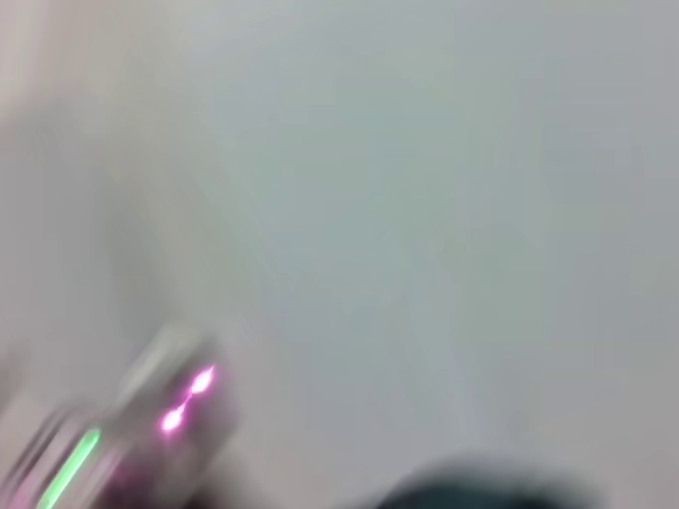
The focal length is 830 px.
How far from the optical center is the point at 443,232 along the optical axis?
68.4cm

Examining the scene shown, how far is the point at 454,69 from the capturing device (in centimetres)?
64.8

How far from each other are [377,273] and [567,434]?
206 mm

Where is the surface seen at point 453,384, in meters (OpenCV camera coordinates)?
(0.097, 0.111, 0.703)

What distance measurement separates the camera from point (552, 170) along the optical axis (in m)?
0.623

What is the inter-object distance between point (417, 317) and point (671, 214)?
0.227 meters

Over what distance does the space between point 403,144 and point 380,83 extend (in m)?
0.055

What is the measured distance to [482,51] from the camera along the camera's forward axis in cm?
63.4

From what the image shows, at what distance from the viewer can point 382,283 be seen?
0.728 m

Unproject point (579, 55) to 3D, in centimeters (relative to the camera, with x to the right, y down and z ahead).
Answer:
(17.5, -14.5, 59.8)

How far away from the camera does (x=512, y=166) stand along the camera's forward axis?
63.9 centimetres

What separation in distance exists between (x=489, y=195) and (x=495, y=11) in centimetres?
14.1

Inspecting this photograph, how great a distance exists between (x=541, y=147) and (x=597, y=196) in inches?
2.21

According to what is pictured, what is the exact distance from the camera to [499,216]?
653 millimetres

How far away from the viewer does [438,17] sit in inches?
25.55

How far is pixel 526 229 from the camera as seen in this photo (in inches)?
25.31

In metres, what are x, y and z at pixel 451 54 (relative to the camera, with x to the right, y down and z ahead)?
(0.089, -0.158, 0.649)

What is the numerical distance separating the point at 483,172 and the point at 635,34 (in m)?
0.150
